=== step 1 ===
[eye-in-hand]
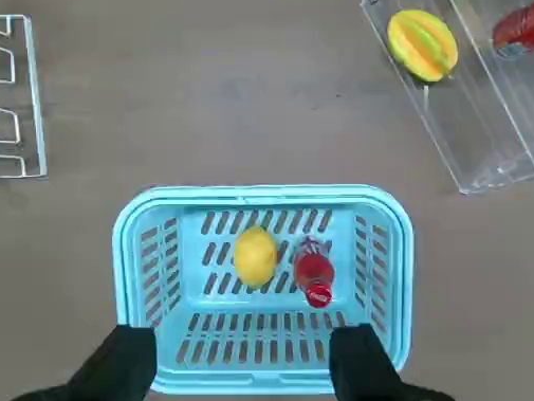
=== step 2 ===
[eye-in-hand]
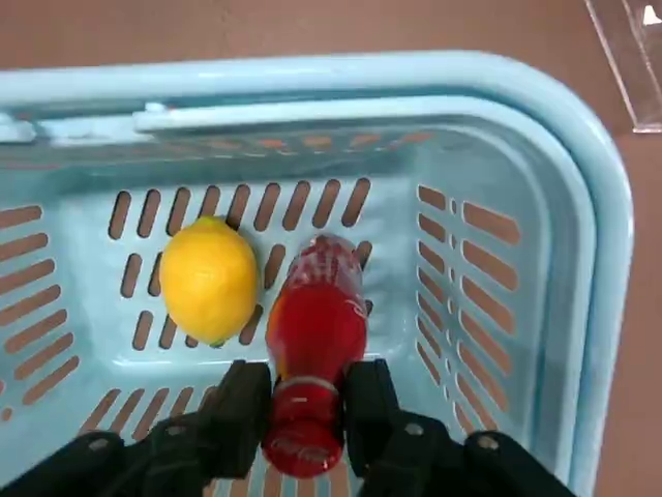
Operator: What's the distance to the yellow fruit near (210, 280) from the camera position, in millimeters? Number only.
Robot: 251
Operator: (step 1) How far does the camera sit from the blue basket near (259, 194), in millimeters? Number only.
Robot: 432
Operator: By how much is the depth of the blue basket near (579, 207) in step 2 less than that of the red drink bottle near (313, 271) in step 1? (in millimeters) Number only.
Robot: 353
